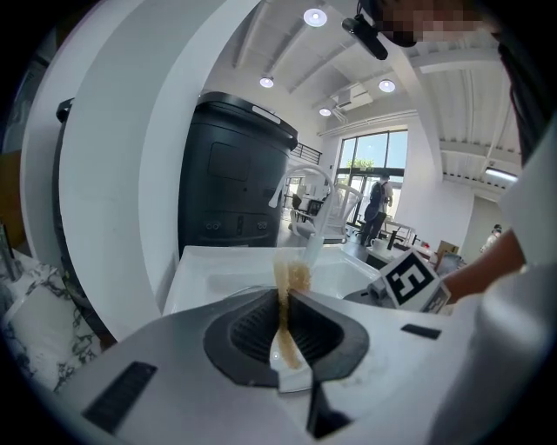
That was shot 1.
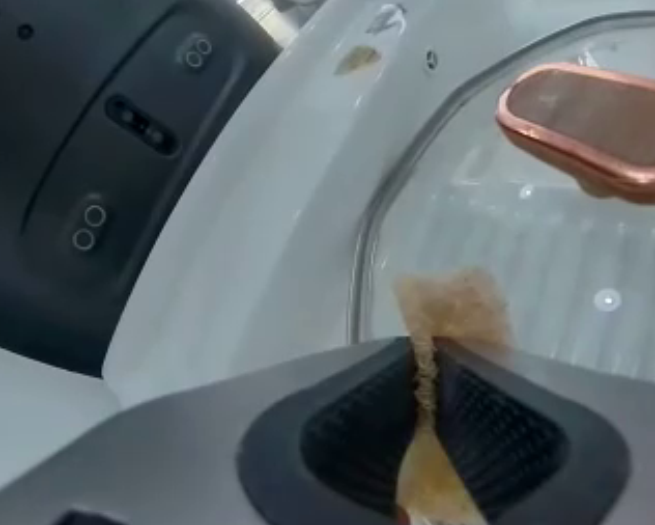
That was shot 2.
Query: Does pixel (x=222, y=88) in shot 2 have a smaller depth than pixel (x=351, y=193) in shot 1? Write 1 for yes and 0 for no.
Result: 1
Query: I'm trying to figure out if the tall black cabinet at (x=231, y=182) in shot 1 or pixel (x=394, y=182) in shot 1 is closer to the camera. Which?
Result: The tall black cabinet at (x=231, y=182) in shot 1.
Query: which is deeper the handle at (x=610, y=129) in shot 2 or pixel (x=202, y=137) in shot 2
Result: Pixel (x=202, y=137) in shot 2.
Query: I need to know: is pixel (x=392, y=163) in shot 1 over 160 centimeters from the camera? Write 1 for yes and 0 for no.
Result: 1
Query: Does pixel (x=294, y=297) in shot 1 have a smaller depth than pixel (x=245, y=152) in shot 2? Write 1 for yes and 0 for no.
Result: 1
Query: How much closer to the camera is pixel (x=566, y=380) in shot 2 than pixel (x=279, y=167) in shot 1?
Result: 54.4 centimeters.
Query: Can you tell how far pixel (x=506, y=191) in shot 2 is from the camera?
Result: Approximately 15.9 centimeters.
